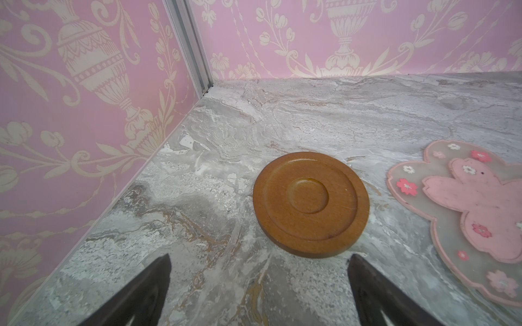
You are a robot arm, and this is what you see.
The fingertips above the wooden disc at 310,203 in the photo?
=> No
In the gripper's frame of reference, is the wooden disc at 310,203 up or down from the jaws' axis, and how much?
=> Down by 3.0 cm
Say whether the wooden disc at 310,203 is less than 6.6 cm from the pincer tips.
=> No
